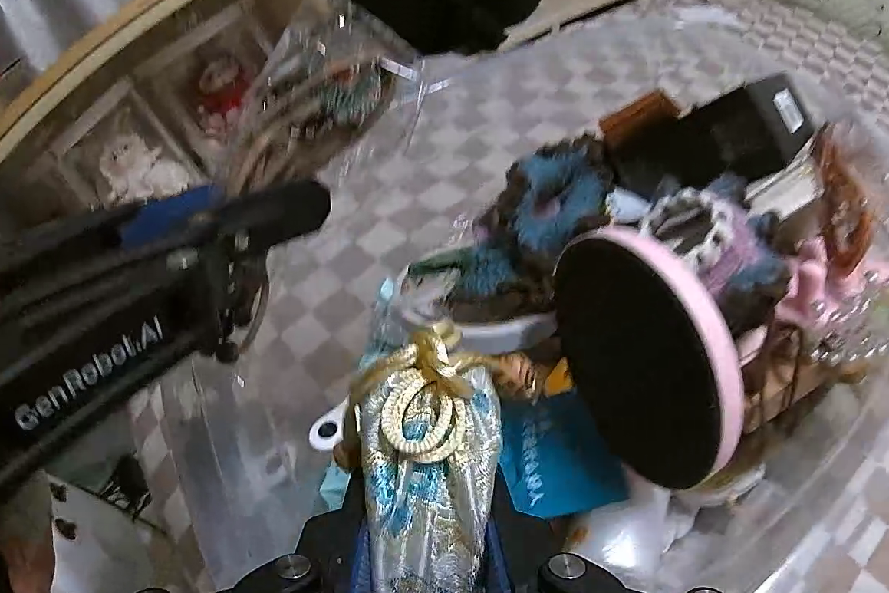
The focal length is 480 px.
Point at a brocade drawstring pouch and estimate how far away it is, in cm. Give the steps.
Location: (433, 474)
Opposite edges: (365, 497), (493, 484)
Apparent size = √((493 − 365)² + (497 − 484)²) = 129 px
True size ≈ 2.8 cm
Depth = focal length × true size / apparent size = 480 × 2.8 / 129 = 10.4 cm
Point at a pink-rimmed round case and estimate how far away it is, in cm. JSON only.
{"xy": [647, 360], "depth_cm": 14.0}
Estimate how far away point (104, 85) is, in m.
0.379
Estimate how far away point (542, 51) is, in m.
0.573
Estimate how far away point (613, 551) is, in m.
0.165
